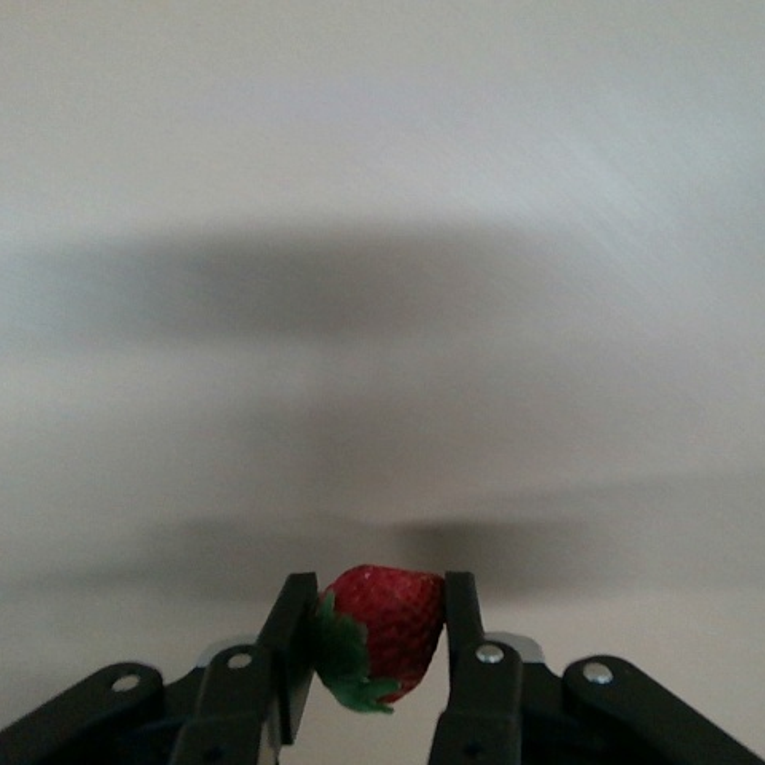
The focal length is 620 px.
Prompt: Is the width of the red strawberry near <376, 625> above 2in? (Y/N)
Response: N

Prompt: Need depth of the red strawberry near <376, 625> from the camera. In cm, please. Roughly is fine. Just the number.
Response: 14

